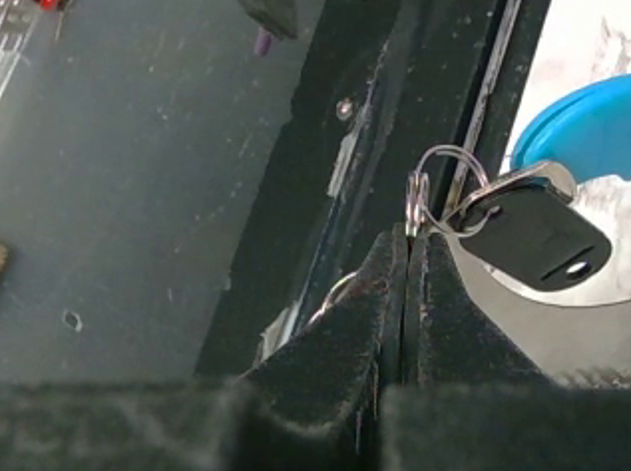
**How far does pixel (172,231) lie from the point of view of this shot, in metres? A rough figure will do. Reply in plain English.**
I'd say 0.51 metres.

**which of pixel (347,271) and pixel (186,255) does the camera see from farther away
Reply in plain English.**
Probably pixel (186,255).

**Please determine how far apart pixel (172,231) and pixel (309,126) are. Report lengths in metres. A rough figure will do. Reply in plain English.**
approx 0.12 metres

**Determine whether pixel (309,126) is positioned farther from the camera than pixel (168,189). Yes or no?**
no

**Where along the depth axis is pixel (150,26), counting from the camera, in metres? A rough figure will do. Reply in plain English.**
It's 0.60 metres away.

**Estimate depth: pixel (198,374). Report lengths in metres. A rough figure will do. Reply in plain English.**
I'd say 0.45 metres.

